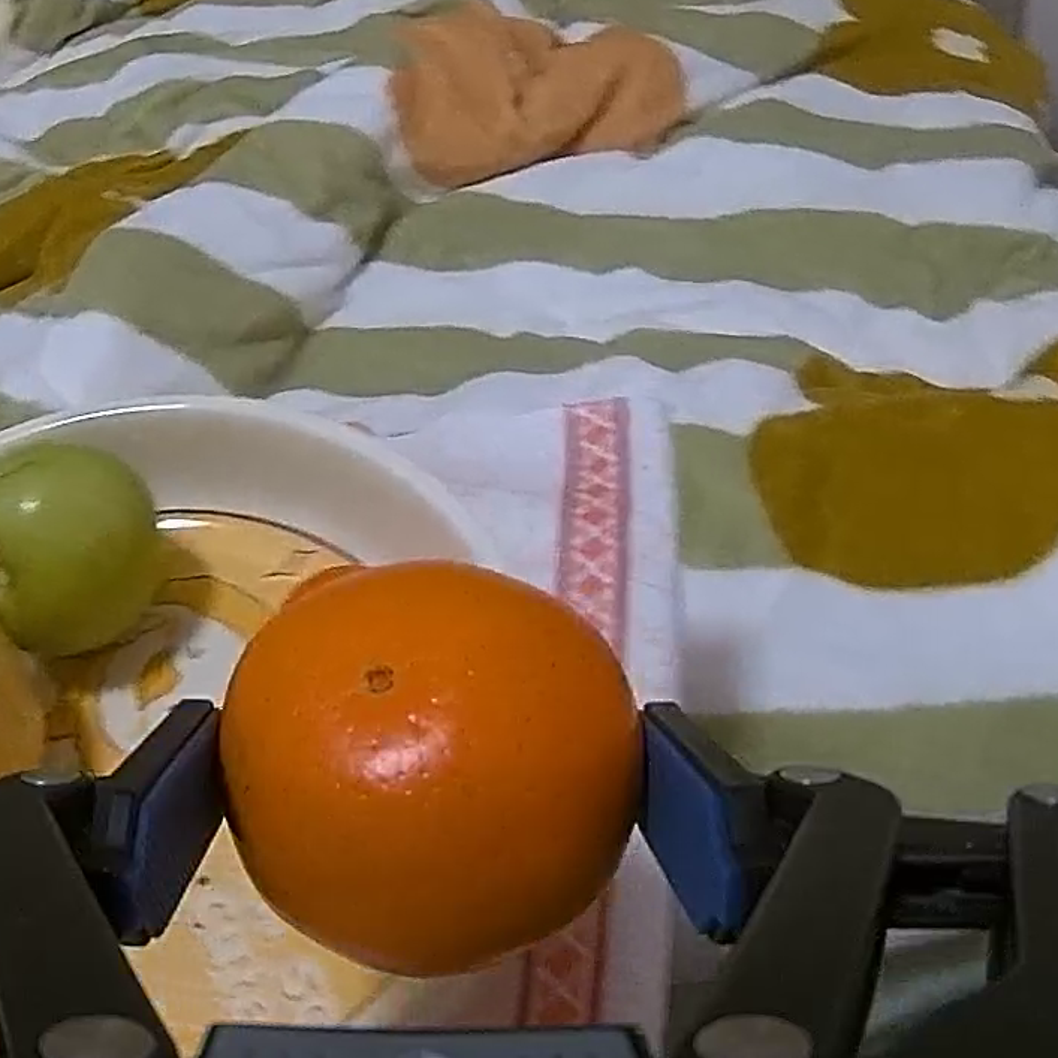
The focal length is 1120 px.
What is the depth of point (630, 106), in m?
0.771
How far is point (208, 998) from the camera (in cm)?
21.6
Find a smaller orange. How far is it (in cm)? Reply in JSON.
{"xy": [425, 729], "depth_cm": 11.7}
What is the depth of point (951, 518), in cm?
40.9
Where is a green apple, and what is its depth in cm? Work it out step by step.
Location: (60, 554)
Edges: (27, 446), (94, 648)
Size in pixels = sqrt((94 - 27)^2 + (648 - 446)^2) = 213 px
Actual size ≈ 5.2 cm
Depth = focal length * actual size / size in pixels = 1120 * 5.2 / 213 = 27.3 cm
